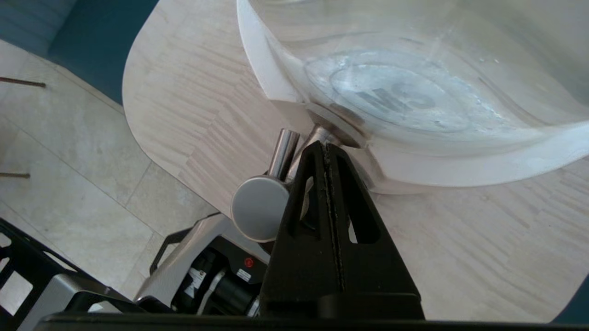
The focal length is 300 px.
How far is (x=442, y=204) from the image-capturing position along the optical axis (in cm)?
34.1

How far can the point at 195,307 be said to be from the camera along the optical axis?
966 mm

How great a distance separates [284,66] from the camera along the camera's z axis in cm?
12.9

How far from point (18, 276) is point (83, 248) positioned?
102.9 centimetres

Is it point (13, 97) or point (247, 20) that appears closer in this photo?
point (247, 20)

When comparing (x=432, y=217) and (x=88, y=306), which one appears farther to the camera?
(x=88, y=306)

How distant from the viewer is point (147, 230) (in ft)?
4.232

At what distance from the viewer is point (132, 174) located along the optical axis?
133.7 centimetres

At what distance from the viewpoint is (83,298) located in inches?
18.66

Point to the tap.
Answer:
(262,212)

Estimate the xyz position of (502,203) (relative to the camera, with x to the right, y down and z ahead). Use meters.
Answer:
(0.232, 0.040, 0.328)

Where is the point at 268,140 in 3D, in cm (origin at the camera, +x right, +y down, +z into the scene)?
(-3.5, -3.5, 39.0)

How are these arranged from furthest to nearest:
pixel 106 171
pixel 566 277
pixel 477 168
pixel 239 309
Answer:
pixel 106 171, pixel 239 309, pixel 566 277, pixel 477 168

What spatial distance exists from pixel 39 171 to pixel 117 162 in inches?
18.76

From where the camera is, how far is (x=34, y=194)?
1.470 metres

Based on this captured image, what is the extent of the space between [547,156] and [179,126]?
409mm

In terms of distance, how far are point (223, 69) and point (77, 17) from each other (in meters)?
0.781

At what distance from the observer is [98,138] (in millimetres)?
1406
